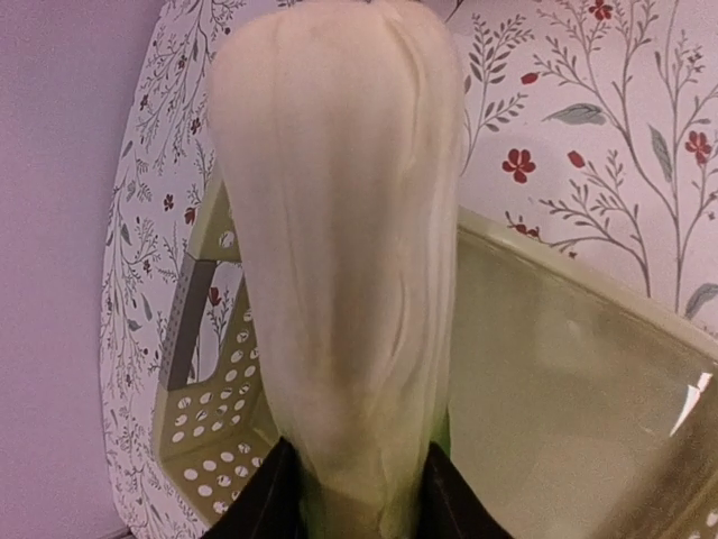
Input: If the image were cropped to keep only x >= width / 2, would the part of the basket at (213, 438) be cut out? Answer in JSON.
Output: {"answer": "yes"}
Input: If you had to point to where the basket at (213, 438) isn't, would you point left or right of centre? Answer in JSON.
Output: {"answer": "right"}
